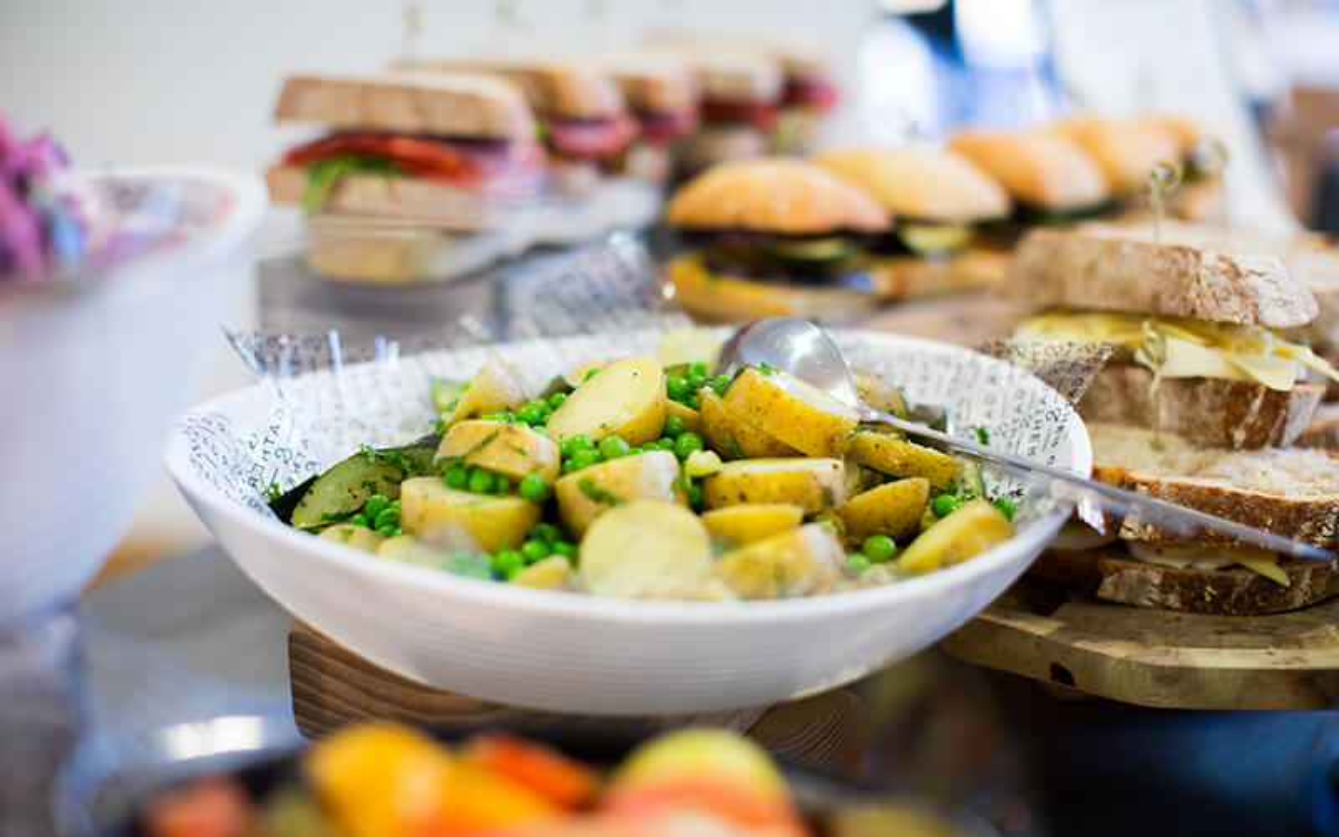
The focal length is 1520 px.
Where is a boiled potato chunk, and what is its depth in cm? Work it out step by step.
Pixel: (779, 482)
Edges: (702, 484), (846, 481)
Apparent size = sqrt((846 - 702)^2 + (484 - 481)^2) = 144 px
Actual size: about 4.5 cm
Depth = focal length * actual size / apparent size = 1520 * 4.5 / 144 = 47.5 cm
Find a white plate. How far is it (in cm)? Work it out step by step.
Pixel: (586, 626)
Edges: (205, 519), (1028, 559)
Apparent size = sqrt((1028 - 205)^2 + (559 - 519)^2) = 824 px
Actual size: about 22.7 cm
Depth = focal length * actual size / apparent size = 1520 * 22.7 / 824 = 41.9 cm
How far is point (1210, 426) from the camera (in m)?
0.682
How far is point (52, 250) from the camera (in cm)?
33.6
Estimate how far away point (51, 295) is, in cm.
32.8
